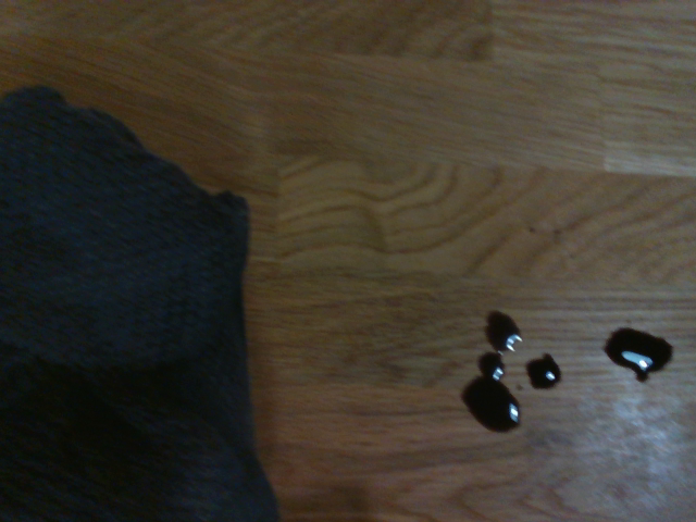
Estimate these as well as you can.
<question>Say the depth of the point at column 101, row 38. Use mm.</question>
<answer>It's roughly 293 mm from the lens.</answer>
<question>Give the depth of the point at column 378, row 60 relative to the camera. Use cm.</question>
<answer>29.3 cm or so.</answer>
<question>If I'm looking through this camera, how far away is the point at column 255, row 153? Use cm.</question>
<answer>The depth is 28.5 cm.</answer>
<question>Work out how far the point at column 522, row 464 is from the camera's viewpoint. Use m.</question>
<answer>Depth: 0.262 m.</answer>
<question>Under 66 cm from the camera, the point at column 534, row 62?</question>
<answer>Yes</answer>
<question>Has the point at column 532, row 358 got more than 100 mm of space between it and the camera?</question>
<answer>Yes</answer>
